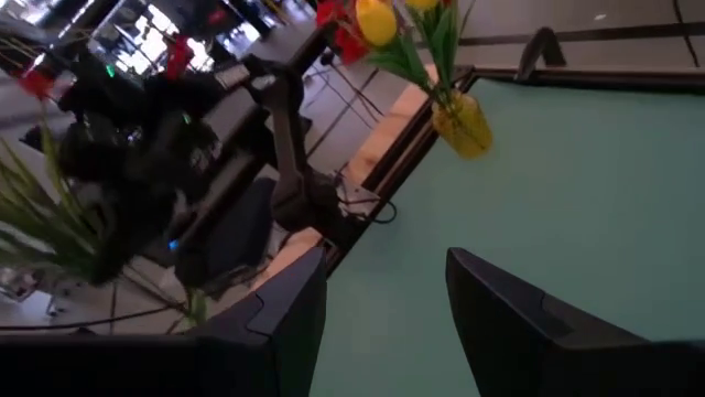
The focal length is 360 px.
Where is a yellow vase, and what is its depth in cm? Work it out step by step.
Location: (461, 126)
Edges: (443, 137), (482, 115)
Apparent size = sqrt((482 - 443)^2 + (137 - 115)^2) = 45 px
True size: about 6.4 cm
Distance = focal length * true size / apparent size = 360 * 6.4 / 45 = 51.2 cm
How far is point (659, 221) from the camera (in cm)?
35.6
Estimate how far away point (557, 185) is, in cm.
44.3
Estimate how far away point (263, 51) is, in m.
1.235
